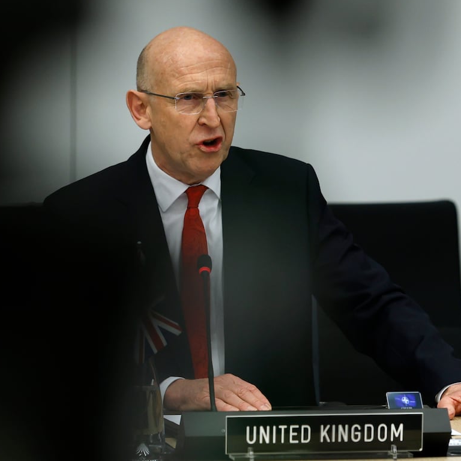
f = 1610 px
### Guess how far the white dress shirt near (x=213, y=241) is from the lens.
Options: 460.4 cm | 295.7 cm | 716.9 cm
295.7 cm

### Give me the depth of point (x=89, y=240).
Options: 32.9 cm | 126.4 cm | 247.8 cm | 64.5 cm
247.8 cm

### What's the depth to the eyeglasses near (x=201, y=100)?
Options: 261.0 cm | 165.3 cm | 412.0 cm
261.0 cm

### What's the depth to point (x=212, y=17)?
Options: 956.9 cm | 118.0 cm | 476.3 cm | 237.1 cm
237.1 cm

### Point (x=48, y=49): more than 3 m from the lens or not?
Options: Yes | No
No

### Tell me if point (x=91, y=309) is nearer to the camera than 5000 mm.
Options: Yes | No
Yes

